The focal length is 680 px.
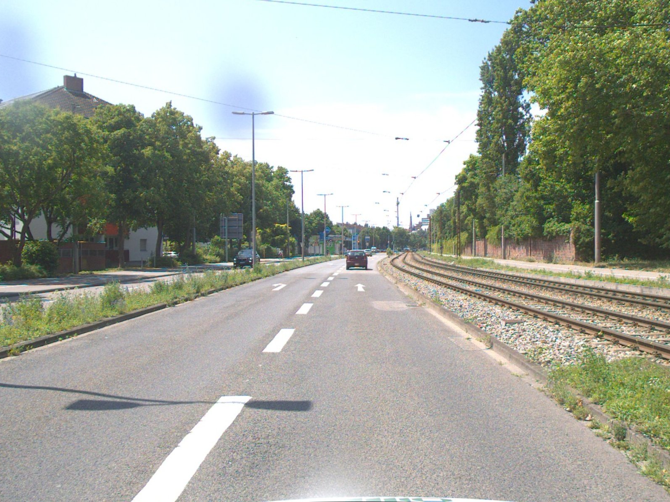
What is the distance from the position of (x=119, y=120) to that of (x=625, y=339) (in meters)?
49.3

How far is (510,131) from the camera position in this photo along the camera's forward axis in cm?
7040

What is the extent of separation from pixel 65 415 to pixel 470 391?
405 centimetres

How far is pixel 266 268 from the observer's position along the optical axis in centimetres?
4021

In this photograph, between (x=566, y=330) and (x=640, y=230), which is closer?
(x=566, y=330)

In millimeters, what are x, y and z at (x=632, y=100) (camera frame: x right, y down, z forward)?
(13659, -6581, 30422)

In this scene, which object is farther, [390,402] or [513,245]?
[513,245]

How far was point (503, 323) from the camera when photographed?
12794 mm

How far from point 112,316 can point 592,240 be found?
35244mm

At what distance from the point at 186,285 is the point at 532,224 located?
34688mm

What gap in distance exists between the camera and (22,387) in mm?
7827

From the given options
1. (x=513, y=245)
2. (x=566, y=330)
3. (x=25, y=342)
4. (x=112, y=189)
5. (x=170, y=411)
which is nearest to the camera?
(x=170, y=411)

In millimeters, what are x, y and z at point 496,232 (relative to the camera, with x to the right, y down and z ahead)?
(17600, -1904, 72842)

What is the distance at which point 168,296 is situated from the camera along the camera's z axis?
1927cm

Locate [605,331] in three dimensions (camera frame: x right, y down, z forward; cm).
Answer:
(429, 122, 1056)

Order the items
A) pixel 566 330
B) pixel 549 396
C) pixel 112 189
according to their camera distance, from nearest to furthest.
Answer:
pixel 549 396
pixel 566 330
pixel 112 189

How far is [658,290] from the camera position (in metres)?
19.5

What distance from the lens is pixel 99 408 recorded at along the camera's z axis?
6669 millimetres

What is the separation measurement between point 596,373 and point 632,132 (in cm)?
2792

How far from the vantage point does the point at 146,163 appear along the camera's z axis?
173 feet

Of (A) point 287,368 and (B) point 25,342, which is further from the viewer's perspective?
(B) point 25,342

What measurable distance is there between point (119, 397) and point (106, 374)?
144 cm

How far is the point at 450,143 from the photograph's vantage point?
2853 cm
